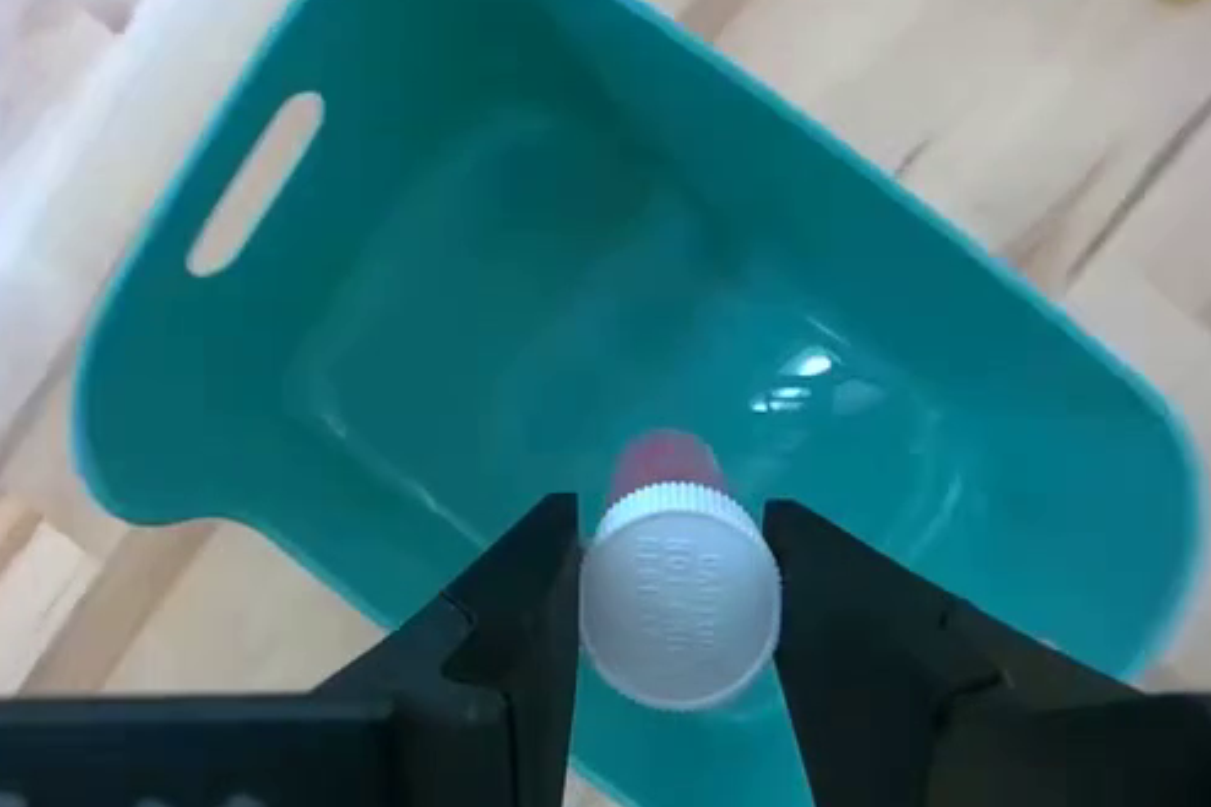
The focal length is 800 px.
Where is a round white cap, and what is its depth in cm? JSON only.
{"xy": [680, 577], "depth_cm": 10.0}
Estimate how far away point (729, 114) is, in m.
0.160
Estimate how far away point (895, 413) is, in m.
0.223
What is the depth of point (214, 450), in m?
0.186
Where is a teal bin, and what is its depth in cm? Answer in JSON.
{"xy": [577, 253], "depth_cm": 22.6}
